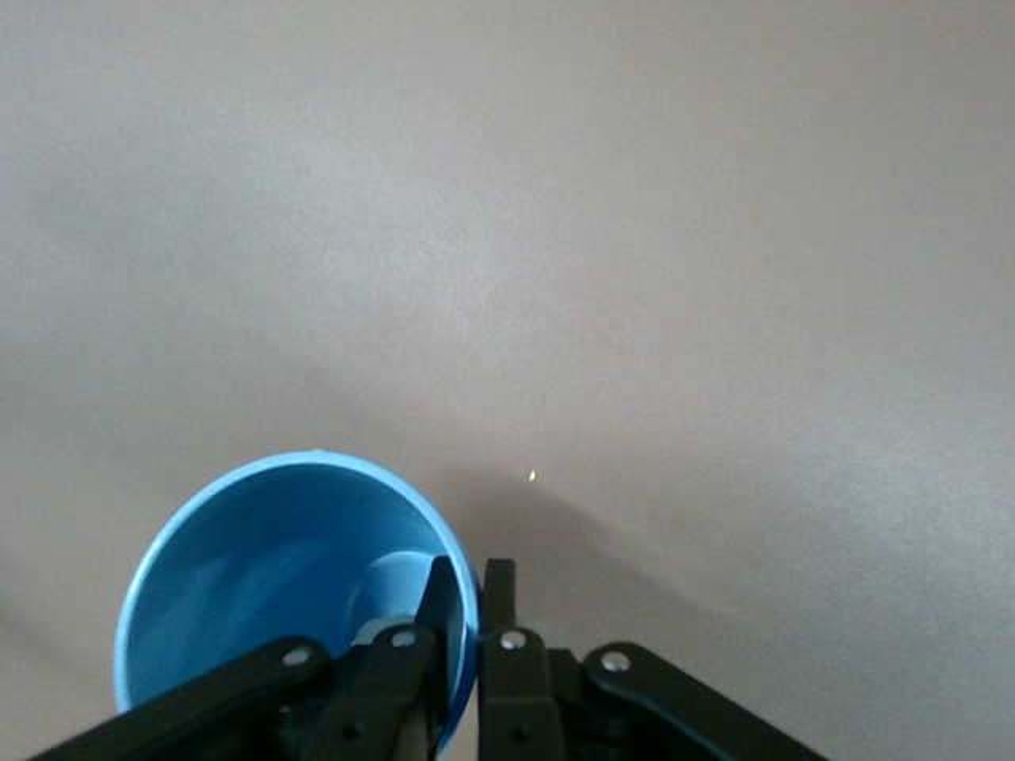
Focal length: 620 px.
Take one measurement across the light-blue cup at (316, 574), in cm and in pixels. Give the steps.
Physical span ≈ 7.7 cm
Edge pixels: (129, 586), (466, 565)
Span in pixels = √((466 − 129)² + (586 − 565)²) = 338 px
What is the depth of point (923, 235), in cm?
21.4
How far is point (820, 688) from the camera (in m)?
0.221
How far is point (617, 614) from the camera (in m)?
0.231
